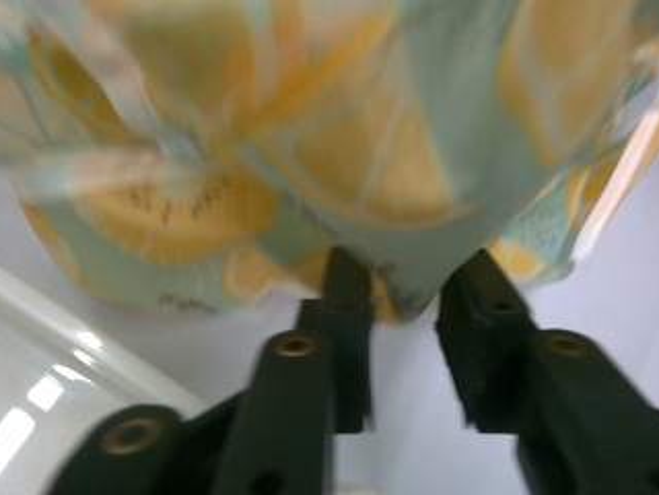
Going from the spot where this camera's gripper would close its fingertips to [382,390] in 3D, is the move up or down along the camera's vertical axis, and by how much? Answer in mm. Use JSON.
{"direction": "down", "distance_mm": 40}

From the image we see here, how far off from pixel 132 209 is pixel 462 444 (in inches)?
4.99

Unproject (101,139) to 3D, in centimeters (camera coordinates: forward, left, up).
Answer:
(10.5, 5.1, 2.5)

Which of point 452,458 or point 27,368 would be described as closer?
point 27,368

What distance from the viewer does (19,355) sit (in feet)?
0.385

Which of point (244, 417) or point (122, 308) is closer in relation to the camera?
point (244, 417)

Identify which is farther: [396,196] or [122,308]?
[122,308]

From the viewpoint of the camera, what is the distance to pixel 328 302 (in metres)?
0.081

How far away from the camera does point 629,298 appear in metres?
0.203

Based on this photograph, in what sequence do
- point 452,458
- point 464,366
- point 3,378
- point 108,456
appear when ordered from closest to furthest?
point 108,456 → point 464,366 → point 3,378 → point 452,458

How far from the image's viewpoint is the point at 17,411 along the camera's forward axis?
0.114 m

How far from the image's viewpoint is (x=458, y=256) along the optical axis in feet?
0.308

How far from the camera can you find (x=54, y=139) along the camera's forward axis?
118mm

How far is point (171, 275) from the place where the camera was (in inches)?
4.09

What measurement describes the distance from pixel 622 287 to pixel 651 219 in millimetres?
56

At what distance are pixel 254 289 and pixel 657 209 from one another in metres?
0.236

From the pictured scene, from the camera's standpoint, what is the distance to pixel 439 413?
15.1 cm

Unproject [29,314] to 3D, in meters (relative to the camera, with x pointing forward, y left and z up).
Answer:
(0.121, 0.077, -0.017)

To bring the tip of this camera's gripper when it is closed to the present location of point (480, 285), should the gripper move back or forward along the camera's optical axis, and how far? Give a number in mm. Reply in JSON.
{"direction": "back", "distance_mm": 30}

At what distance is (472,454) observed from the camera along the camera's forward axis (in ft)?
0.492

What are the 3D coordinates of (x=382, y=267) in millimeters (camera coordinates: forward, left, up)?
(98, -12, -4)

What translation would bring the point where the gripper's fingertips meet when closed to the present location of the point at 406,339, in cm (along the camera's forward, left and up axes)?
(4.3, -0.9, -2.5)

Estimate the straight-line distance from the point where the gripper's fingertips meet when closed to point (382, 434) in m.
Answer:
0.060

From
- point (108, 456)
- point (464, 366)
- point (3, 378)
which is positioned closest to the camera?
point (108, 456)

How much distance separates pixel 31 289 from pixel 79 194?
49mm

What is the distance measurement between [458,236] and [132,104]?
0.072 meters
